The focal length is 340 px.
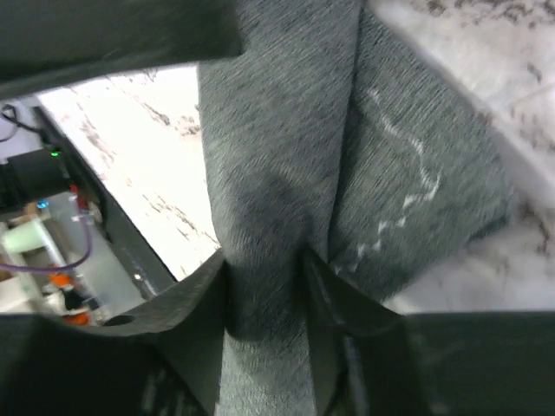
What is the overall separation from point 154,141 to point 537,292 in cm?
23.5

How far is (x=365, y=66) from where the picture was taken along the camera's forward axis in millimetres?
108

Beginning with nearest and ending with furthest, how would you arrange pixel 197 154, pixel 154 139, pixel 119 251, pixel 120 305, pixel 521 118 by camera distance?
1. pixel 521 118
2. pixel 197 154
3. pixel 154 139
4. pixel 119 251
5. pixel 120 305

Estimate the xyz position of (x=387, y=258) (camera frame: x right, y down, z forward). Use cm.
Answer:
(4.0, 1.8, 12.8)

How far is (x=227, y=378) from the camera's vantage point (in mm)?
147

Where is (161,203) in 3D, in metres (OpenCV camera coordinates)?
(-0.099, -0.006, 0.285)

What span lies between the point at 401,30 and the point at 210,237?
7.19 inches

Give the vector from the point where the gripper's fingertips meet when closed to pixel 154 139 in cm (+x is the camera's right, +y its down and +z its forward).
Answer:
(-8.4, -7.1, 9.6)

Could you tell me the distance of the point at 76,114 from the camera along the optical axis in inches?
14.18

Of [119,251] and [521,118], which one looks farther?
[119,251]

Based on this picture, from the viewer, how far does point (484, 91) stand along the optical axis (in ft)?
0.295

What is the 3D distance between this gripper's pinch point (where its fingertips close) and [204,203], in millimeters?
95

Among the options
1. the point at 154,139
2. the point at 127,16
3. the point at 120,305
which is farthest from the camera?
the point at 120,305

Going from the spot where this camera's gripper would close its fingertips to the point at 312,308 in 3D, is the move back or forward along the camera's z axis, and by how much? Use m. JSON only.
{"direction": "back", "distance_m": 0.037}

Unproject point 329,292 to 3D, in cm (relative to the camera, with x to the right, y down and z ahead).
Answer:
(1.4, 2.3, 9.4)

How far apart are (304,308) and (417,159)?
69 mm

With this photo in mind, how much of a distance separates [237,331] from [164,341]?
0.227ft

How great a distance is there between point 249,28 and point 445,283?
11.1cm

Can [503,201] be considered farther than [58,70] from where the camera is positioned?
Yes

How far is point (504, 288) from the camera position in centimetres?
10.7

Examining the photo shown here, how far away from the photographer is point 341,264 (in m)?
0.141

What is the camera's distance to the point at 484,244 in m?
0.106

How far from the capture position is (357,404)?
0.063 meters

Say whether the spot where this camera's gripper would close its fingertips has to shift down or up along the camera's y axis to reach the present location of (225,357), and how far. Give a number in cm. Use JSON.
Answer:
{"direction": "down", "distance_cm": 4.2}

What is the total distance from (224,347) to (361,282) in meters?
0.063

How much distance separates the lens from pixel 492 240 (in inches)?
4.09

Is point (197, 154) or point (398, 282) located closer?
point (398, 282)
